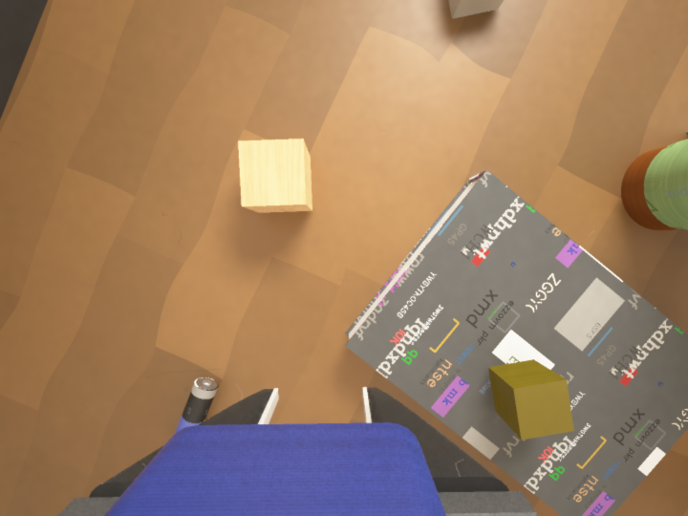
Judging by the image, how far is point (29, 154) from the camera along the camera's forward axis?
19.3cm

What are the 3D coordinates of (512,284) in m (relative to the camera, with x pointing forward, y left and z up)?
(0.173, -0.094, -0.015)

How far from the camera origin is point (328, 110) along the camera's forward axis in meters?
0.192

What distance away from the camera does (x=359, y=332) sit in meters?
0.174

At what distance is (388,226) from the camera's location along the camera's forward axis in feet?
0.642

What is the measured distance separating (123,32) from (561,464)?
36.5 cm

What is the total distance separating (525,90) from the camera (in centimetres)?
19.2

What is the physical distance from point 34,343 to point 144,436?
9.2 cm

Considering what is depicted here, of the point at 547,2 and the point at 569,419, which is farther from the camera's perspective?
the point at 547,2

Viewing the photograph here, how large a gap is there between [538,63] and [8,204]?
13.43 inches

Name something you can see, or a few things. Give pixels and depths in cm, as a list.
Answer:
- cube [531, 398]: 15.0 cm
- book [547, 316]: 17.4 cm
- battery [198, 402]: 18.7 cm

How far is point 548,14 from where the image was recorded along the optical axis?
0.622 ft

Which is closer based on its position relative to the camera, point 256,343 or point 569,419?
point 569,419

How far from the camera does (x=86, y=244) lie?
196 mm

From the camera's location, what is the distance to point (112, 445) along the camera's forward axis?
0.203 meters

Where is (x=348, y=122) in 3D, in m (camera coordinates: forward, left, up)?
(0.193, -0.003, 0.084)

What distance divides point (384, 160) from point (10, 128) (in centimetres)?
23.3
